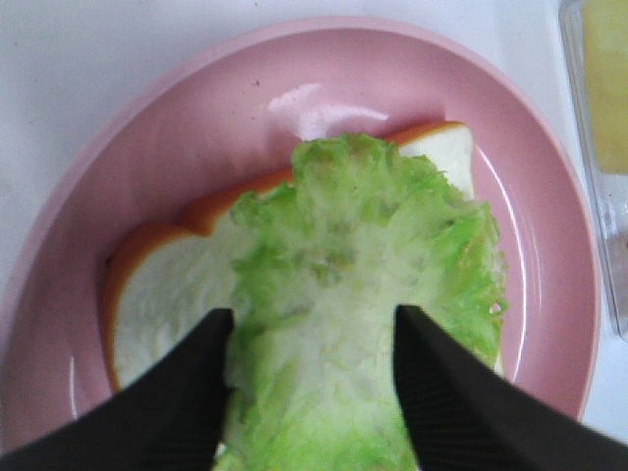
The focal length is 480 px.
From the hand's current position, the plate near (223, 122) is to the left.
Measured at the fingertips, my distance to the lettuce near (371, 233) is 4.4 centimeters.
The TCP, moving up or down in the tool frame to center on the plate near (223, 122), needs to go 4.6 centimeters up.
The gripper's remaining advance to be level with the plate near (223, 122) is 4.6 centimeters.
